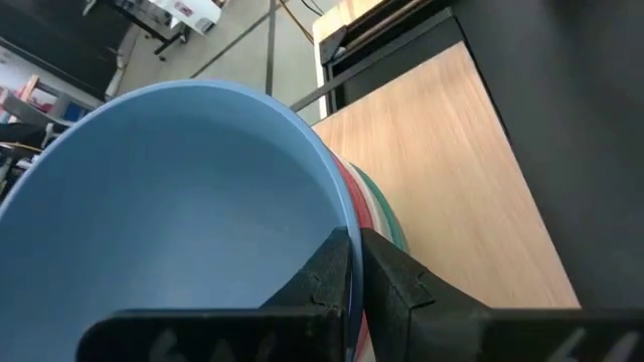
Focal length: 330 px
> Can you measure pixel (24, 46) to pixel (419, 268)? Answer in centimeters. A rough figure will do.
552 centimeters.
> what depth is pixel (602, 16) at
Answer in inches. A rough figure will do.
13 inches.
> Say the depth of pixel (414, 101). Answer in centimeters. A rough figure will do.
26 centimeters.
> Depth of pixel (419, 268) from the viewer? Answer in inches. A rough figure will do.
3 inches.
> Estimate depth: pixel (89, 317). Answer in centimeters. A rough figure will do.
15 centimeters.
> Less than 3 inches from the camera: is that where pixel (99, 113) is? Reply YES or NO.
NO.
